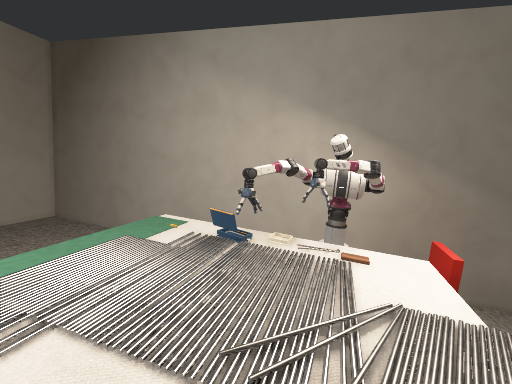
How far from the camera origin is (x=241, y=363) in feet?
2.12

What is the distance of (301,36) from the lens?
270.6 centimetres

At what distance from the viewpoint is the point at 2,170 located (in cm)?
348.4

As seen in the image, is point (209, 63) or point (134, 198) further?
point (134, 198)

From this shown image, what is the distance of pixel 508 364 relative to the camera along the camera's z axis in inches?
28.13

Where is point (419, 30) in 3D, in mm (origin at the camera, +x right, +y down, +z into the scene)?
(1527, -1508, 2374)

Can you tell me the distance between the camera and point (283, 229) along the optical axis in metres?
3.00

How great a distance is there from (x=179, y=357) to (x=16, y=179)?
4.45 metres

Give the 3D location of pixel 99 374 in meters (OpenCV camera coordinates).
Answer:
(-0.369, 0.430, 0.599)

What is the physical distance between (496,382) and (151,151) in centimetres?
363.5

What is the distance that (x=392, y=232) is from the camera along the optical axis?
2.63 meters

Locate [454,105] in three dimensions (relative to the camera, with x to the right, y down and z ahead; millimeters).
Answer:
(1836, -800, 2351)

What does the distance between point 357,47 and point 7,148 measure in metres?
4.63

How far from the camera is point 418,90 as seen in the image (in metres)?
2.43

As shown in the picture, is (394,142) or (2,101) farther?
(2,101)

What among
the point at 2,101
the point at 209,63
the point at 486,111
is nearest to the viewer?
the point at 486,111

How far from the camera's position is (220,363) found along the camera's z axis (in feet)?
2.10

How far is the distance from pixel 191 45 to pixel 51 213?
11.468ft

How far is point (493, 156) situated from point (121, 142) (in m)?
4.29

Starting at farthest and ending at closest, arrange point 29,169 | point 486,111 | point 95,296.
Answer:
point 29,169
point 486,111
point 95,296

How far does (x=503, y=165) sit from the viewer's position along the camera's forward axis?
89.94 inches

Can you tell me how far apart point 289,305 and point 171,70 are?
128.53 inches

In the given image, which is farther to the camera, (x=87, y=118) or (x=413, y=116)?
(x=87, y=118)
